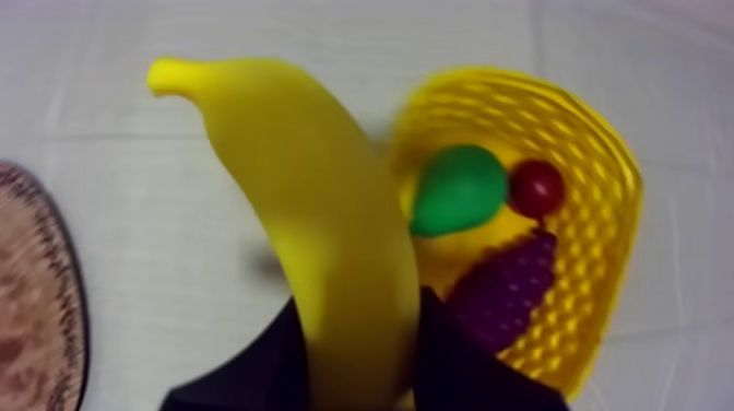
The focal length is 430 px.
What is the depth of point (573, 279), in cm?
28.6
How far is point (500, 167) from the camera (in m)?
0.29
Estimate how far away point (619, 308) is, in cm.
33.9
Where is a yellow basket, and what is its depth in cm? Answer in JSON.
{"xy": [612, 219], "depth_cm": 27.1}
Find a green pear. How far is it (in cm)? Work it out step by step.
Pixel: (459, 188)
Edges: (415, 196), (507, 181)
Apparent size = √((507 − 415)² + (196 − 181)²) = 93 px
True size ≈ 6.6 cm
Distance = focal length × true size ÷ apparent size = 430 × 6.6 ÷ 93 = 30.5 cm
